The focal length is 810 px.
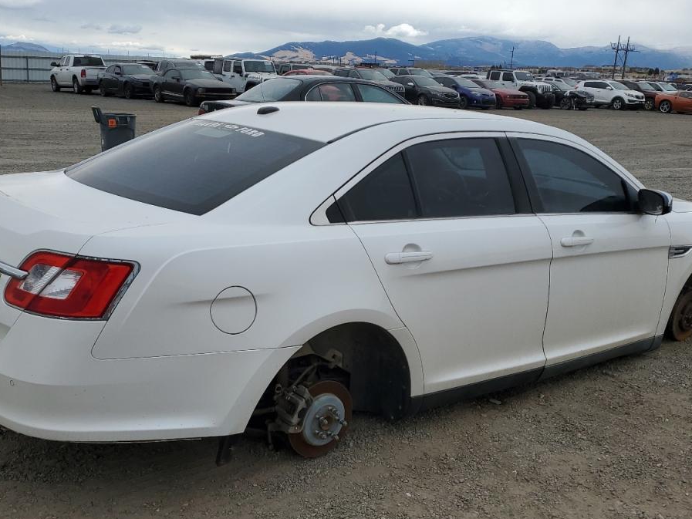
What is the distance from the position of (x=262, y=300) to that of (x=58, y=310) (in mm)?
740

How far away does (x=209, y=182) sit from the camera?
11.4 ft

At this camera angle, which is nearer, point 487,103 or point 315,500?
point 315,500

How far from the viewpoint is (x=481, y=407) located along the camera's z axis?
4354 mm

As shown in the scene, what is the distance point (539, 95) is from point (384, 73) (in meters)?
7.66

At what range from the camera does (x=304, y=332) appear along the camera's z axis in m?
3.19

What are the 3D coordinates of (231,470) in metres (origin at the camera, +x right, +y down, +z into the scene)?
(-0.50, 0.92, 3.50)

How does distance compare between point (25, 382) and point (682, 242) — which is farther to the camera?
point (682, 242)

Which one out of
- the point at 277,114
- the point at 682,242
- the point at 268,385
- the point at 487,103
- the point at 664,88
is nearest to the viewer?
the point at 268,385

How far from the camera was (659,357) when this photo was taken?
523 cm

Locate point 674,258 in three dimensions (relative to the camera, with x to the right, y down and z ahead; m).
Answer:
(1.96, 0.00, 4.91)

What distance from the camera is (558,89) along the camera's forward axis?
37.4m

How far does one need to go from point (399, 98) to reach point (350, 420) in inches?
481

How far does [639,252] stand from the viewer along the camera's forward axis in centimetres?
465

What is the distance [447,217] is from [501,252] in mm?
322

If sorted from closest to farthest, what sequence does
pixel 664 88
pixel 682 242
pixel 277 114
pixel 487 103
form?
pixel 277 114 → pixel 682 242 → pixel 487 103 → pixel 664 88

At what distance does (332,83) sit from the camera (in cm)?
1532

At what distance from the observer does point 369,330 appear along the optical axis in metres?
3.63

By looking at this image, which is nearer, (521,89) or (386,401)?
(386,401)

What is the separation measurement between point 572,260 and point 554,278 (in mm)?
159

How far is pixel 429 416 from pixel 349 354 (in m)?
0.71

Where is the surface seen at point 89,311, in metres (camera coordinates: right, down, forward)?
(-0.89, 0.18, 2.81)

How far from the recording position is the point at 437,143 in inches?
154
